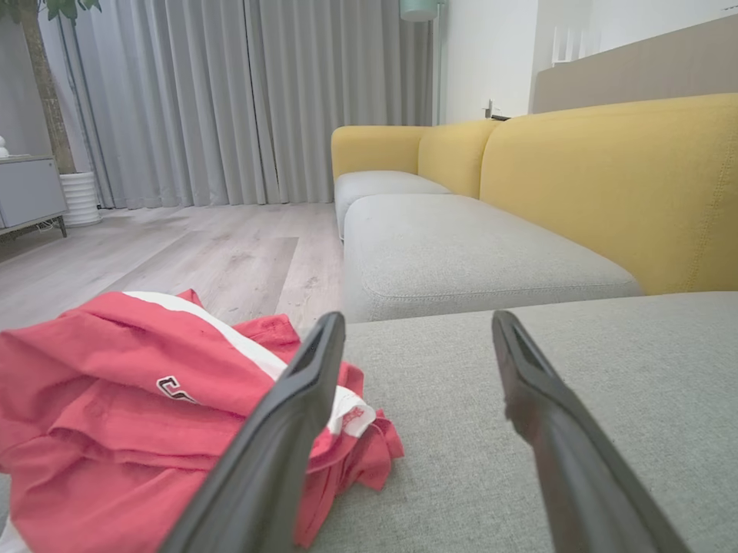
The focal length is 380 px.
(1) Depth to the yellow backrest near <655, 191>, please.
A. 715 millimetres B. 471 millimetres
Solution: A
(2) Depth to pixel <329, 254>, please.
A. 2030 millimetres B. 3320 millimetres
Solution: A
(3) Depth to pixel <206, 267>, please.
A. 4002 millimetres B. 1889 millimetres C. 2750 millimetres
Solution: B
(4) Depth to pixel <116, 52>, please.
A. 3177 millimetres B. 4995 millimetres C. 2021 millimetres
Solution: A
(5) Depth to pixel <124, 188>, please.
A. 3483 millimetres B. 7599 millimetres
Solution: A
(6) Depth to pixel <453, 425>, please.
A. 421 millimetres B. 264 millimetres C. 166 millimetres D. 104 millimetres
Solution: B
